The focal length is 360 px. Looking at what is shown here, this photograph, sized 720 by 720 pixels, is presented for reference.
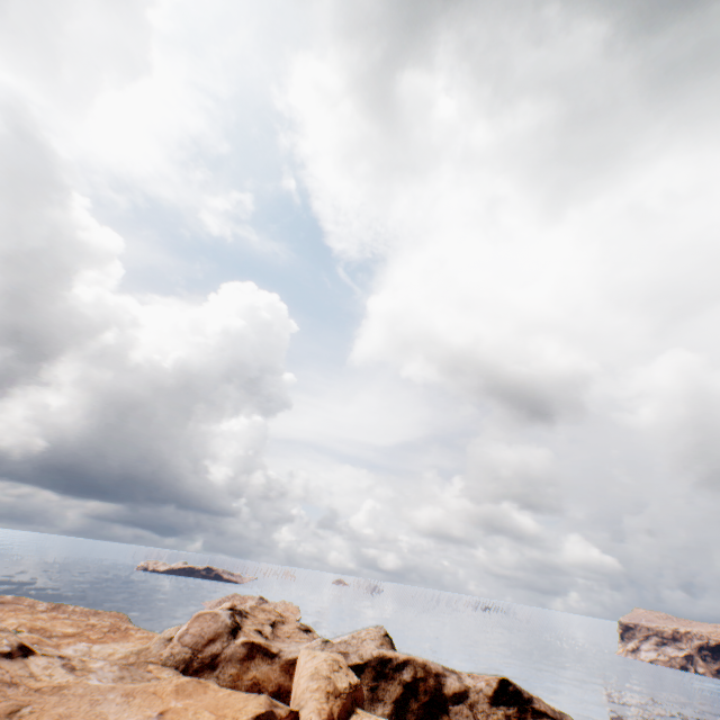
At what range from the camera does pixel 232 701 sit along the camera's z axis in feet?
77.4

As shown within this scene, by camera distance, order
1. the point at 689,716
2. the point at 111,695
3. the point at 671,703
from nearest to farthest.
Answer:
the point at 111,695 → the point at 689,716 → the point at 671,703

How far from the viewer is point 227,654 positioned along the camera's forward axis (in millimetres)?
36031

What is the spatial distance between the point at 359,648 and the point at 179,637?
1907 centimetres

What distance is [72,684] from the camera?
23.0 metres

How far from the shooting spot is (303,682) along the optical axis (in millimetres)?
27359

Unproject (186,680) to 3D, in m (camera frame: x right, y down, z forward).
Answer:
(-12.27, 22.60, 25.42)

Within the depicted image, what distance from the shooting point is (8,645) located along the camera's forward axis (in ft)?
77.6

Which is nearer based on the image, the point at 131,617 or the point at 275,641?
the point at 275,641

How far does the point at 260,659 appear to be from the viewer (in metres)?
35.6

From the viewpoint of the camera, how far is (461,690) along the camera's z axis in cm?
3512

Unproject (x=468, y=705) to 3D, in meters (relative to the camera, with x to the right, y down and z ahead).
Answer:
(10.32, 32.88, 34.22)

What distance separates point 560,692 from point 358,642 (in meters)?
62.7

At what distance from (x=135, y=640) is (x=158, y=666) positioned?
30.2 ft

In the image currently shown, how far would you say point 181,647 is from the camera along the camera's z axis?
36875 millimetres

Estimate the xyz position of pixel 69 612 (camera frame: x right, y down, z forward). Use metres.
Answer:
(-34.96, 30.36, 43.28)

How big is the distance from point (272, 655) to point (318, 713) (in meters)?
13.7

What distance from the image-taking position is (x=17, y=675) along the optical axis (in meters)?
21.9

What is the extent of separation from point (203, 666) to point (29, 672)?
676 inches

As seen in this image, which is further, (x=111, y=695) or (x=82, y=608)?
(x=82, y=608)

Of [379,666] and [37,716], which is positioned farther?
[379,666]

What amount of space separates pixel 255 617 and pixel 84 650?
868 inches

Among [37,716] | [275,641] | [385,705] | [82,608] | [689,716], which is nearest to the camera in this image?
[37,716]
